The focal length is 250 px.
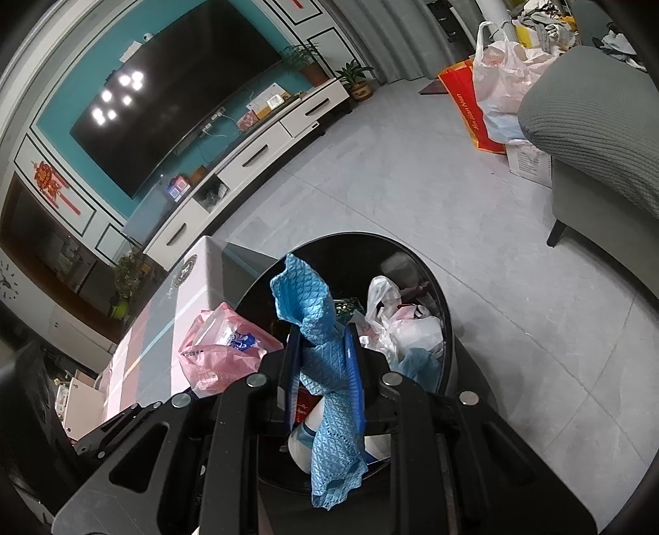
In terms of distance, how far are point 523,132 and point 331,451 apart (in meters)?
0.513

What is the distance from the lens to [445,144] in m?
0.934

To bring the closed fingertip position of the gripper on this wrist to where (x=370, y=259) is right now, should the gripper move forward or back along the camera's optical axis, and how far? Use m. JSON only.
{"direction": "forward", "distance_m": 0.115}

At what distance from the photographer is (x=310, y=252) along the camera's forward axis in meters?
0.259

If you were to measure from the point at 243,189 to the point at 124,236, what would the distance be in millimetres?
1224

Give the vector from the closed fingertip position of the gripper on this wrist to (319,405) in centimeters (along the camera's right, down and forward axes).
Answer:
(-0.6, 7.1, 4.7)

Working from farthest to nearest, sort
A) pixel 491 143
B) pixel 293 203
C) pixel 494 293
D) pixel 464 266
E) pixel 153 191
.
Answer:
pixel 153 191 → pixel 293 203 → pixel 491 143 → pixel 464 266 → pixel 494 293

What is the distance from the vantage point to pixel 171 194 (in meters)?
1.610

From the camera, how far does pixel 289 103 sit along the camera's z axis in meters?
1.605

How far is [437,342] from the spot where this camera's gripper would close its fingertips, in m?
0.128

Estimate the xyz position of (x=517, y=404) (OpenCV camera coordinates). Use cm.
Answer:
(38.8, 27.8, 34.6)

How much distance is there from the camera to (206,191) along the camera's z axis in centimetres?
170.4

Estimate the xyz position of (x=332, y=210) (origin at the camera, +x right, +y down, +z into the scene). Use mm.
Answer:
(26, -256, 1110)

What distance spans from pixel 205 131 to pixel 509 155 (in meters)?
2.020

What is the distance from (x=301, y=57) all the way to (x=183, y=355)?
7.616 feet

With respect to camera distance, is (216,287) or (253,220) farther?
(253,220)

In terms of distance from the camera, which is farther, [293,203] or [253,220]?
[253,220]

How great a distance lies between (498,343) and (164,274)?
2.144 m

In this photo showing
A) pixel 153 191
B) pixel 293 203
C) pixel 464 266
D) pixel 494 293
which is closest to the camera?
pixel 494 293

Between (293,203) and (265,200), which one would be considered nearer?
(293,203)

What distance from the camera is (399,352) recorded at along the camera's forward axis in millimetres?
210

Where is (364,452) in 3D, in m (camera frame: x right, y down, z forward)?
(0.020, 0.098, 0.108)

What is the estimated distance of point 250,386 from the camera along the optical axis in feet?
0.238

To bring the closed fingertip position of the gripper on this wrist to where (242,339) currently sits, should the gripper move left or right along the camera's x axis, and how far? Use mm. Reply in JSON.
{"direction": "left", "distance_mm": 55}

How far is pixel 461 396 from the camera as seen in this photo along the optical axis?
0.212 ft

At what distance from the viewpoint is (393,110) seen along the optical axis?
4.712 feet

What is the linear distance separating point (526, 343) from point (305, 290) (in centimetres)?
55.4
